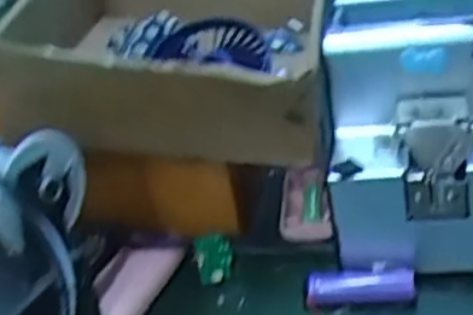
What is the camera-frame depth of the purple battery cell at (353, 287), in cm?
46.3
